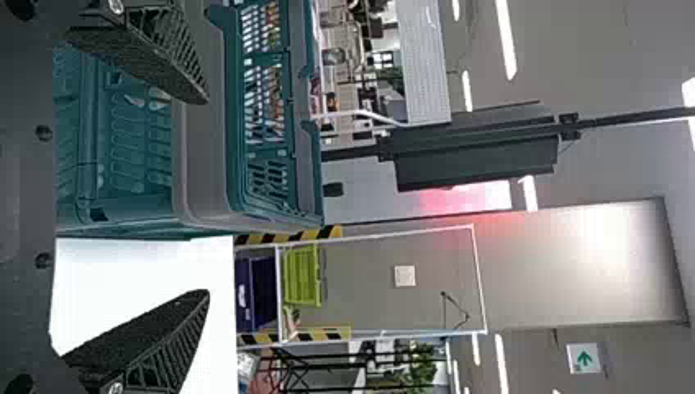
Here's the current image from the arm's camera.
Report the depth value at the surface at column 551, row 373. Use cm. No need to be exact.
=> 319
hey which is further back, the surface at column 94, row 173 or the surface at column 443, row 258
=> surface at column 443, row 258
Of the surface at column 435, row 265 and the surface at column 507, row 64, which has the smaller depth?
=> surface at column 435, row 265
Estimate how far the surface at column 551, row 373 lies from the surface at column 507, row 64 in the physical scene. Use cm. No need to be exact.
=> 333
Is the surface at column 489, row 261 nearer than 470 centimetres to the camera or not? Reply YES or NO.
=> YES
In this picture, how far from the camera is the surface at column 633, row 233 in cm? No need to be exact.
=> 203
Estimate how far the surface at column 443, row 258 lies from the surface at column 94, row 173 in the physical scene. Use cm. No need to be exact.
=> 207
